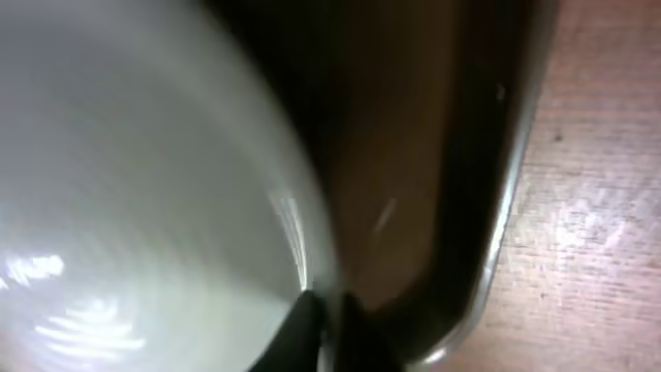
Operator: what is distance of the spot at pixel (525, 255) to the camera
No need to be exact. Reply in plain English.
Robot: Estimated at 0.10 metres.
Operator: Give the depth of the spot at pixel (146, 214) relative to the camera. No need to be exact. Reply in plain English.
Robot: I'd say 0.11 metres.
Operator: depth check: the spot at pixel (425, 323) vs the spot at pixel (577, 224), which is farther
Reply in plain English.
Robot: It's the spot at pixel (425, 323).
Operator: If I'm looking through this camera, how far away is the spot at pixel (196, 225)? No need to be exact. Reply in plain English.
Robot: Approximately 0.11 metres.
